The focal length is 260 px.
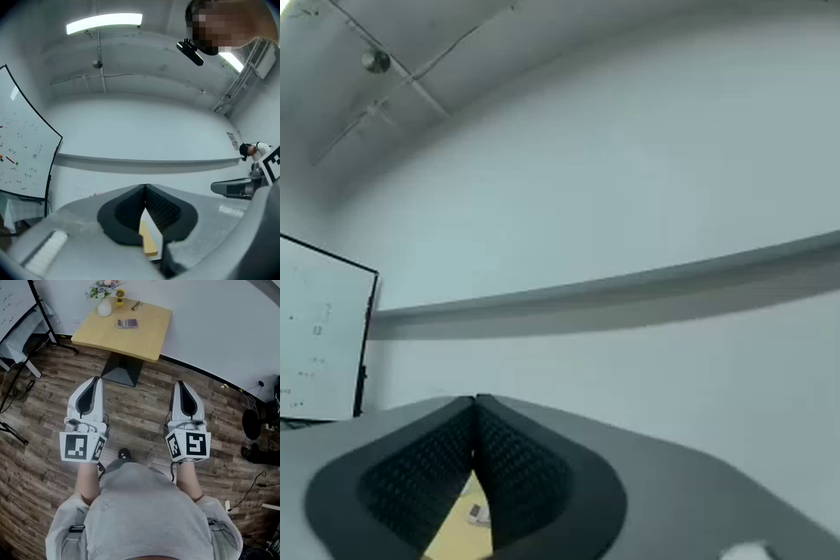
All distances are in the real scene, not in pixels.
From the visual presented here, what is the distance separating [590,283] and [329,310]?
1242mm

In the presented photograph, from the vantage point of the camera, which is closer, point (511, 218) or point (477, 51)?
point (511, 218)

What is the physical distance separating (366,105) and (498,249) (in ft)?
6.158

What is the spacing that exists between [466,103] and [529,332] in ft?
5.530

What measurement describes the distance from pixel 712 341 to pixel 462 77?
6.541ft

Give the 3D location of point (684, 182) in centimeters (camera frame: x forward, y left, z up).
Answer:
(92.4, -45.4, 33.5)

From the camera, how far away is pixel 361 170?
196.9 cm

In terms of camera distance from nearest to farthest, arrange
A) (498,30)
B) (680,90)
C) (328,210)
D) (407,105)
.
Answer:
(680,90) < (498,30) < (407,105) < (328,210)

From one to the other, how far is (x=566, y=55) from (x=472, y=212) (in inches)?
48.22

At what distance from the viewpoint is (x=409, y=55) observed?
1263 millimetres

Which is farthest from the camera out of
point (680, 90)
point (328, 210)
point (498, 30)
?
point (328, 210)

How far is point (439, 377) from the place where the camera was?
1.162 metres

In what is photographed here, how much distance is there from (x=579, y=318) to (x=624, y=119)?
2.885ft

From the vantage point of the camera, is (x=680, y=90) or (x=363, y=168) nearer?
(x=680, y=90)

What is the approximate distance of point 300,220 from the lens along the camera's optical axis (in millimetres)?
1653

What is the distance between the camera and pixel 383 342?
4.464ft

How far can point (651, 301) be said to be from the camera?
3.263ft

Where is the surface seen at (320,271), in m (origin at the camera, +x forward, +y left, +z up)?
(0.955, 1.172, 0.032)

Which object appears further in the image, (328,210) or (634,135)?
(328,210)

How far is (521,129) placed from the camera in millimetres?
1299

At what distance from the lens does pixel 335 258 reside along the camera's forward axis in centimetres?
103.6

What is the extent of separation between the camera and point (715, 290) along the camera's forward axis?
3.053ft

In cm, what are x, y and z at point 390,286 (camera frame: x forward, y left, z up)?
(127.2, 94.0, -4.9)
